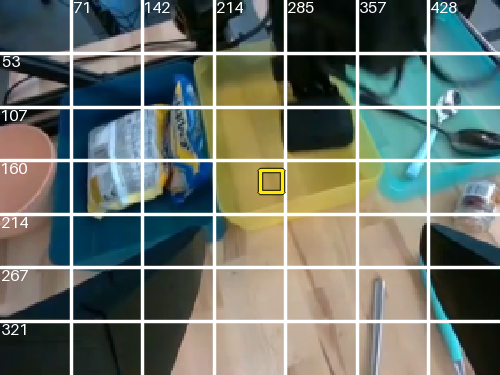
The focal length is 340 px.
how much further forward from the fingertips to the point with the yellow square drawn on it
About 0.323 metres.
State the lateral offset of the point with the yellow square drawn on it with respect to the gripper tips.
Close to 0.035 metres left.
